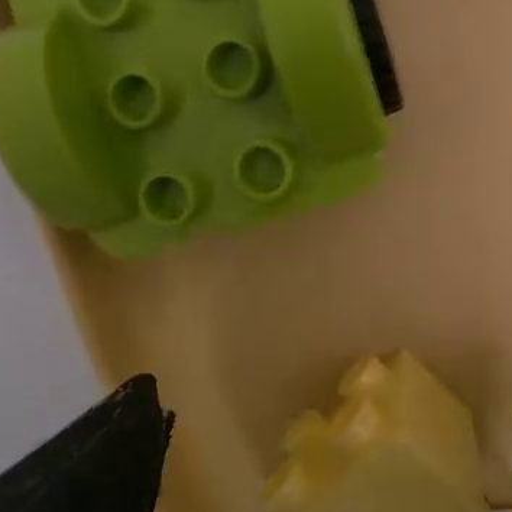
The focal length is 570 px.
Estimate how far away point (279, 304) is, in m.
0.115
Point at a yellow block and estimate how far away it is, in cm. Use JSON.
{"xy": [395, 464], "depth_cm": 9.1}
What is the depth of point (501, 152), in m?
0.103
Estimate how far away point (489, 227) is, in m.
0.106
